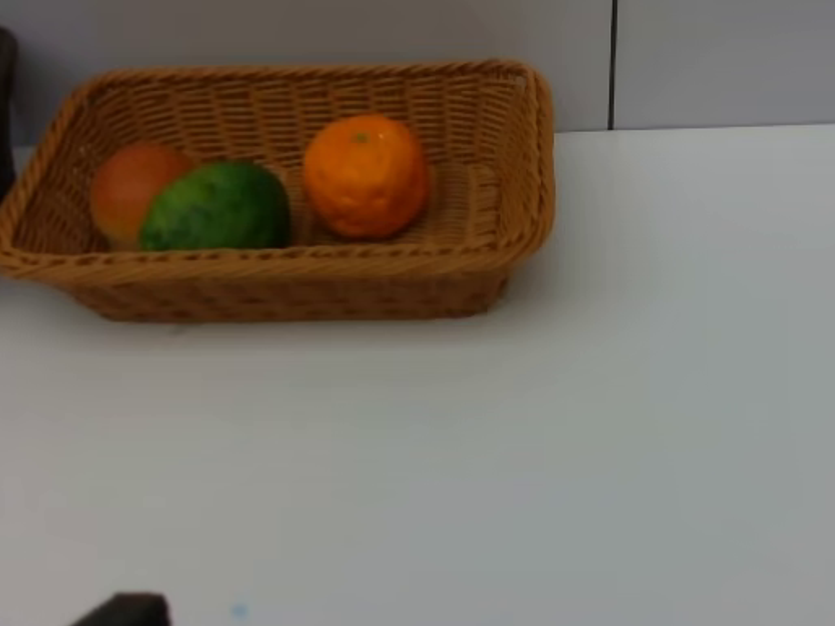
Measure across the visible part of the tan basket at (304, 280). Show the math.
Real size ~ 29.0 cm
Opposite edges: (5, 200), (554, 187)
Size in the image = sqrt((554 - 5)**2 + (200 - 187)**2) = 549 px
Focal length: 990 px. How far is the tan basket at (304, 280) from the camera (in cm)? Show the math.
Depth = focal length * real size / size in the image = 990 * 29.0 / 549 = 52.3 cm
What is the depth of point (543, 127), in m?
0.57
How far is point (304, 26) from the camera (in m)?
0.61
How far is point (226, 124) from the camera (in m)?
0.63
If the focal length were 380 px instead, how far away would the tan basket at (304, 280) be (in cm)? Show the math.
Depth = focal length * real size / size in the image = 380 * 29.0 / 549 = 20.1 cm
